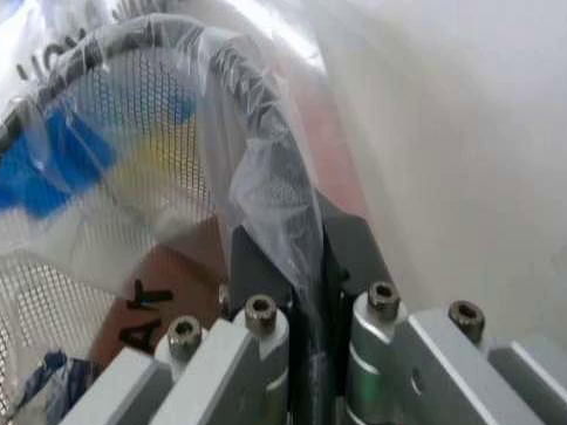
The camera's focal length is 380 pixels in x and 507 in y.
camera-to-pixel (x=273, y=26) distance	27.9 centimetres
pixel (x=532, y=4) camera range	32.2 centimetres
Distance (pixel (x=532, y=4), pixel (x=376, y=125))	13.8 centimetres
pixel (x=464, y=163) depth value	37.0 centimetres
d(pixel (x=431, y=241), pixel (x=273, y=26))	23.4 centimetres
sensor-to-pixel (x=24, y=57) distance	35.4 centimetres
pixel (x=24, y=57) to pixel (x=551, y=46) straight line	47.8 centimetres
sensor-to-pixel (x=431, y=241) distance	39.9 centimetres
